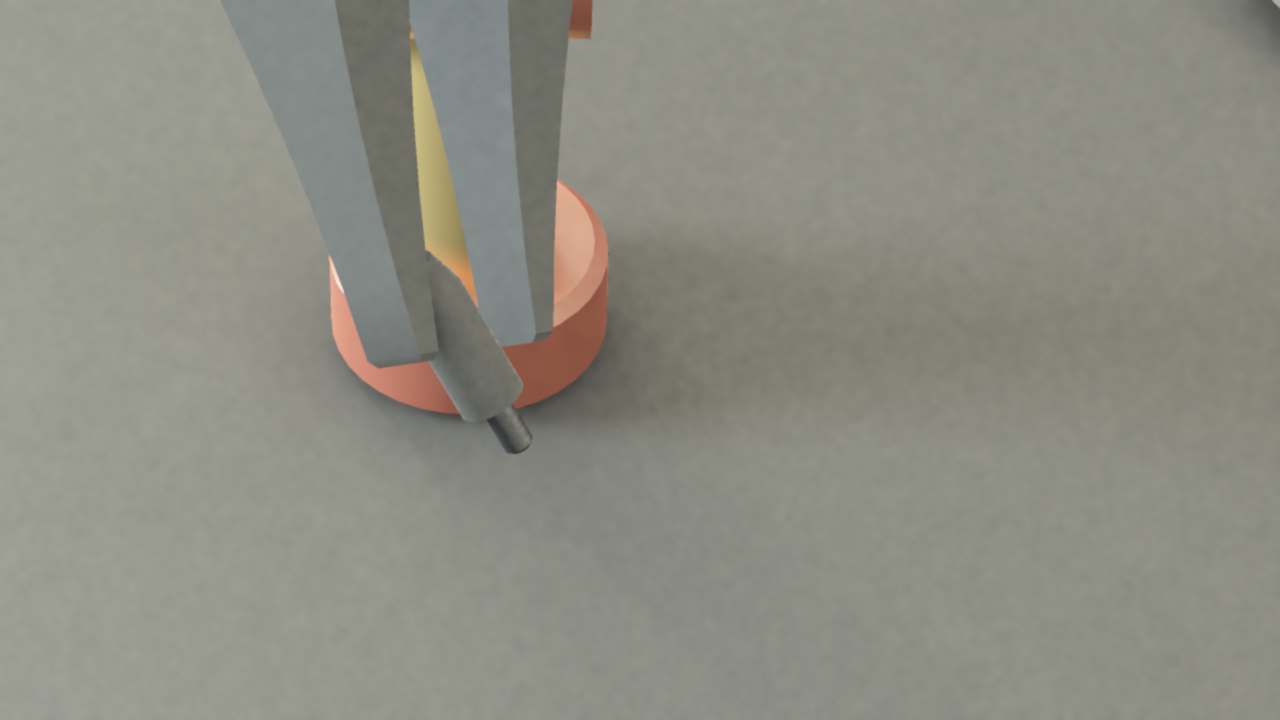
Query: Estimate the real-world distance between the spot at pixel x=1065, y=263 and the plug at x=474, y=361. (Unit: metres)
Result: 0.59 m.
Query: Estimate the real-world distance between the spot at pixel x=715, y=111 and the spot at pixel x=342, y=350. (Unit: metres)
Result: 0.16 m.
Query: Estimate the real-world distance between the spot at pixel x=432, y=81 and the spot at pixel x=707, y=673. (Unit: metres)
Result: 0.45 m.
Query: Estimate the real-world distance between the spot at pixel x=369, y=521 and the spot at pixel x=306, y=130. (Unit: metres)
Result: 0.51 m.
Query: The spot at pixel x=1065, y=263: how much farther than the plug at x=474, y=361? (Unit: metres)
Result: 0.57 m.
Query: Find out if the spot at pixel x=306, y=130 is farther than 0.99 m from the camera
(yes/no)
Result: No.
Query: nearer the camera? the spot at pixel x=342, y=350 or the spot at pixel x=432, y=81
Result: The spot at pixel x=432, y=81.
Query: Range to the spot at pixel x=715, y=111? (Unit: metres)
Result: 1.39 m.
